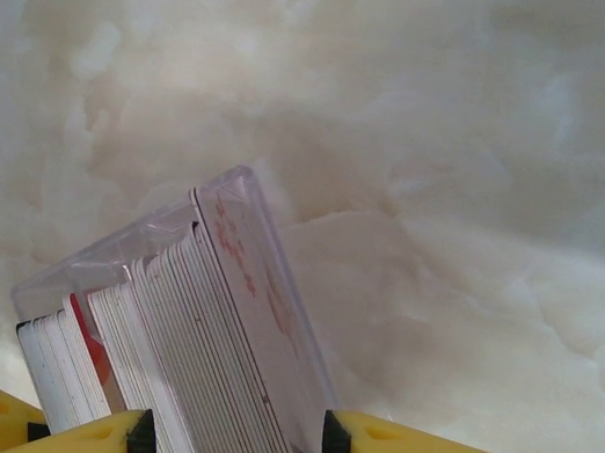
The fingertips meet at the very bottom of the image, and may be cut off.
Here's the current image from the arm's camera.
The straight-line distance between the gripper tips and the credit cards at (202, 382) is 13 mm.
